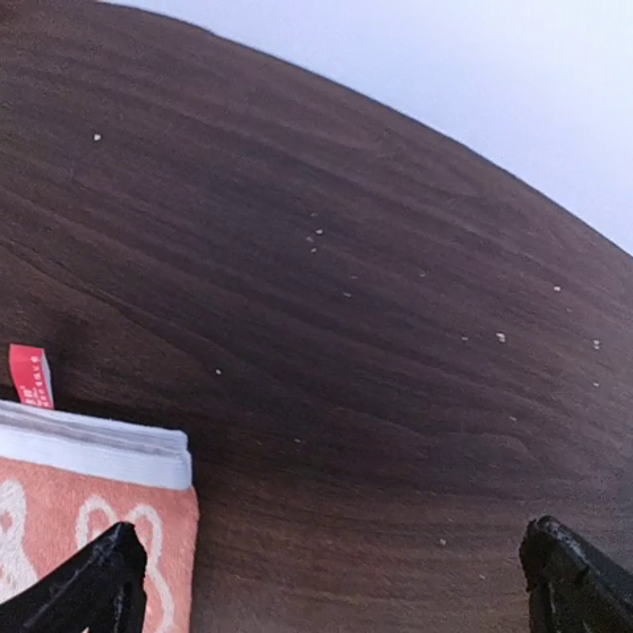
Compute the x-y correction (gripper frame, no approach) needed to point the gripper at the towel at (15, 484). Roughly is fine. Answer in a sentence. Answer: Aligning the claw with the towel at (15, 484) in the gripper's own frame takes 13cm left and 3cm down.
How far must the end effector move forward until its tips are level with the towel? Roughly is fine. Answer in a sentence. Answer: Only counting the approach direction, the towel is forward of the fingertip plane by 4cm.
